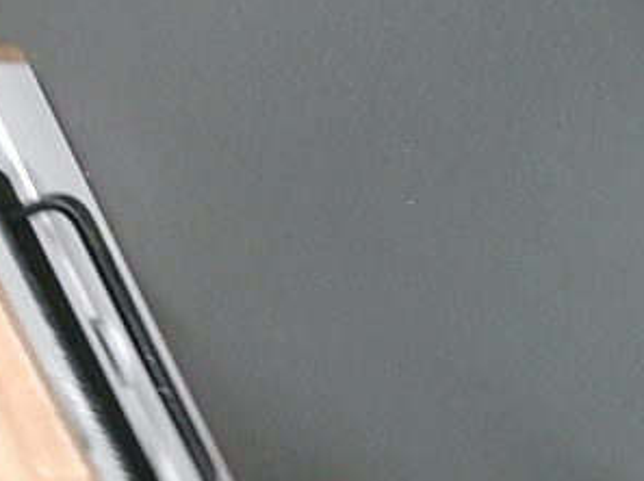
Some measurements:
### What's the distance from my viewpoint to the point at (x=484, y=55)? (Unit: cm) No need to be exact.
51 centimetres

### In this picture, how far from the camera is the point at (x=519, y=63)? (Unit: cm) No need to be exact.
51 centimetres

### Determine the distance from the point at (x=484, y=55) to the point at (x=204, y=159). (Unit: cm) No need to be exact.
18 centimetres

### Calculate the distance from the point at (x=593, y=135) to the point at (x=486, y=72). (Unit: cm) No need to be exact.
7 centimetres

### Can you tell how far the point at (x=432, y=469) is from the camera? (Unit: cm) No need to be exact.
56 centimetres

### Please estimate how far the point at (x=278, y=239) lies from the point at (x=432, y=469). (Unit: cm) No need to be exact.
18 centimetres

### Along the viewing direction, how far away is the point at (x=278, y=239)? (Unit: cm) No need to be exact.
53 centimetres

